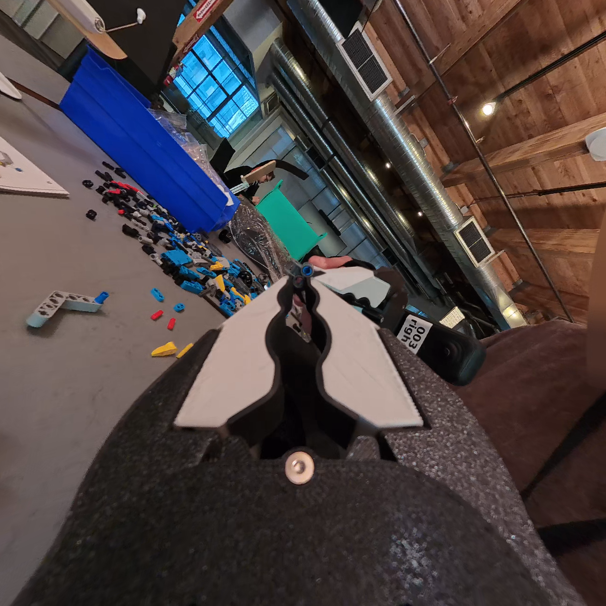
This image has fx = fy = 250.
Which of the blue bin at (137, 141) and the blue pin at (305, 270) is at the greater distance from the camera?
The blue bin
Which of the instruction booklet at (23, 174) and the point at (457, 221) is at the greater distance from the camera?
The point at (457, 221)
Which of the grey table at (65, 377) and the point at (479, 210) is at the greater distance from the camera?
The point at (479, 210)
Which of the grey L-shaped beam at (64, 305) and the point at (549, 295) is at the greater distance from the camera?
The point at (549, 295)
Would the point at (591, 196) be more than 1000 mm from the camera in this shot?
Yes
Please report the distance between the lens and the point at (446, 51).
2383 mm
